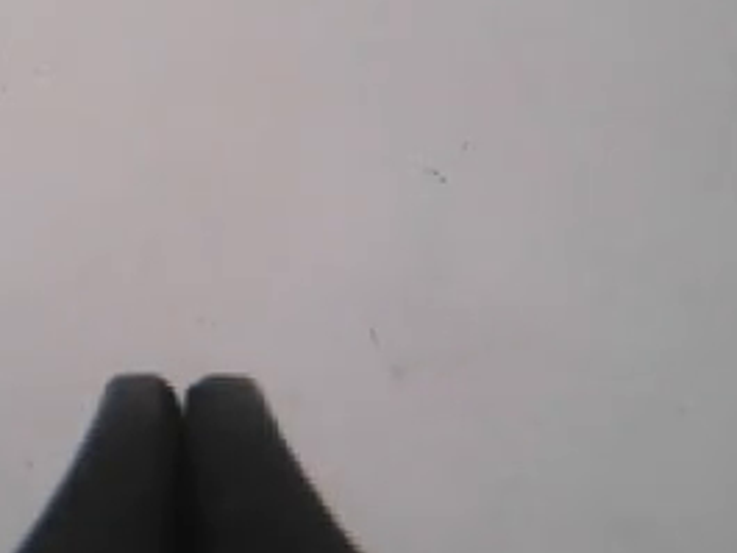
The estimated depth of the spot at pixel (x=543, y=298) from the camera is 49.5 cm.
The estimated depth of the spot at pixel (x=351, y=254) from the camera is 51.0 cm.
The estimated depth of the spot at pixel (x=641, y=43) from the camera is 54.1 cm.
